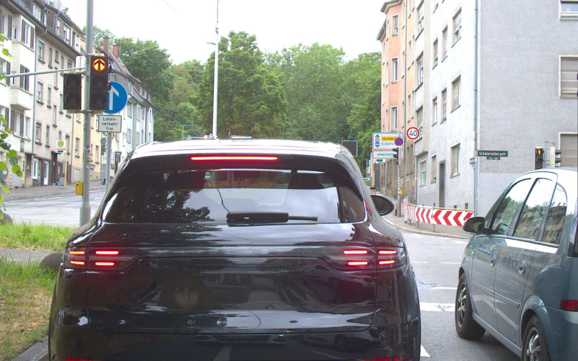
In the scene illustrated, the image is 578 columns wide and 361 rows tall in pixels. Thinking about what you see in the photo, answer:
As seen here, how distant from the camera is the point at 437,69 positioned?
50249 mm

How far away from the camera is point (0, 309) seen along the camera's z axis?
31.1 ft

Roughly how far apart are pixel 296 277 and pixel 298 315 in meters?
0.18

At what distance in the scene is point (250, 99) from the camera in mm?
61022

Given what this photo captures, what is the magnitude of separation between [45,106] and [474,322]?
219 feet

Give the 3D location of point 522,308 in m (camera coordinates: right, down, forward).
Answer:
(1.56, 0.87, 6.86)

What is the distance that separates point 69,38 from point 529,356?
241ft

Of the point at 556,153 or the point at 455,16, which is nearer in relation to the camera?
the point at 556,153

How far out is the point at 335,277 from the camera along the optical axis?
4.88 m

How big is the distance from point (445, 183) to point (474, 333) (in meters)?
38.3

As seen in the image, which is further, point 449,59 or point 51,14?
point 51,14

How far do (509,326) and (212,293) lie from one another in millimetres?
3516

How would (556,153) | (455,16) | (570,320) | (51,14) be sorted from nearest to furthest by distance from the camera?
1. (570,320)
2. (556,153)
3. (455,16)
4. (51,14)

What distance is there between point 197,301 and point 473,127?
1399 inches

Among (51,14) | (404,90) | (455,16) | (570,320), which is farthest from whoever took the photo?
(51,14)

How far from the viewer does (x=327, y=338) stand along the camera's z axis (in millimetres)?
4848

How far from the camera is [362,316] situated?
4.95 metres

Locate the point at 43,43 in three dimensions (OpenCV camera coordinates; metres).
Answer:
(-17.19, -9.36, 72.82)

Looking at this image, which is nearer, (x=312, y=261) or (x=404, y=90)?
(x=312, y=261)

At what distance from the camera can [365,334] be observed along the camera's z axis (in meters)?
4.86

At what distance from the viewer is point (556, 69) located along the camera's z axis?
36.1 m

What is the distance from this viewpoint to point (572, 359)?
20.6 feet

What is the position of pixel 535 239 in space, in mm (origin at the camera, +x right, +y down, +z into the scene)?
(1825, 458, 7586)
